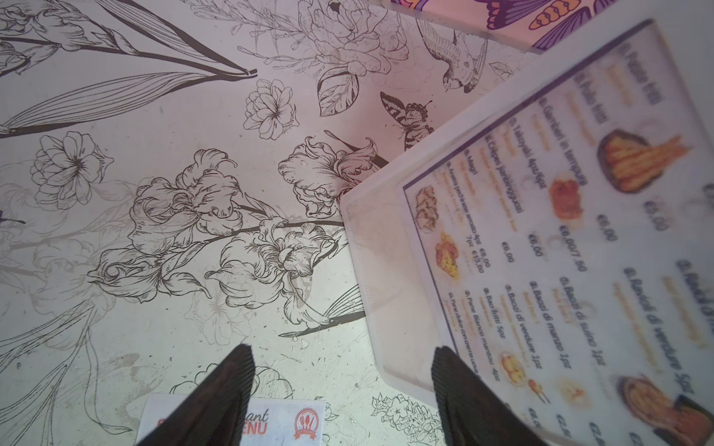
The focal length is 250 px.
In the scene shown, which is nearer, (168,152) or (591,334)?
(591,334)

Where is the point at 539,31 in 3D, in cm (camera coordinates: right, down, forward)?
(30.0, -26.9, 38.4)

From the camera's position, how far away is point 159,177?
0.743 feet

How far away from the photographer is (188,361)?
0.20 m

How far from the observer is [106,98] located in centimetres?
22.9

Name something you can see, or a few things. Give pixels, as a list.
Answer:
- holder [382,271]

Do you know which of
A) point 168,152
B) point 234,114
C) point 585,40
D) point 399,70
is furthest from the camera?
point 399,70

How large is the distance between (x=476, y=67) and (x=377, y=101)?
164mm

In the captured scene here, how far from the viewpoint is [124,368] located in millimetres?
194

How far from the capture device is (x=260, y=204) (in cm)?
24.2

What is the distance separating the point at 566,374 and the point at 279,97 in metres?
0.29

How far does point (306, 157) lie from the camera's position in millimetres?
262

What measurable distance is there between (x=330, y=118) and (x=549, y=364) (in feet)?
0.84

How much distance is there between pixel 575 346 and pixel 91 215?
32.9cm

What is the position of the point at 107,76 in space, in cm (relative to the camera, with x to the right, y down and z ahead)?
(-22.1, -12.5, 23.3)

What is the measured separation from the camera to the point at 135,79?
23.8 cm

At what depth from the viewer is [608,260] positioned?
0.09 meters

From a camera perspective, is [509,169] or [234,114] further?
[234,114]
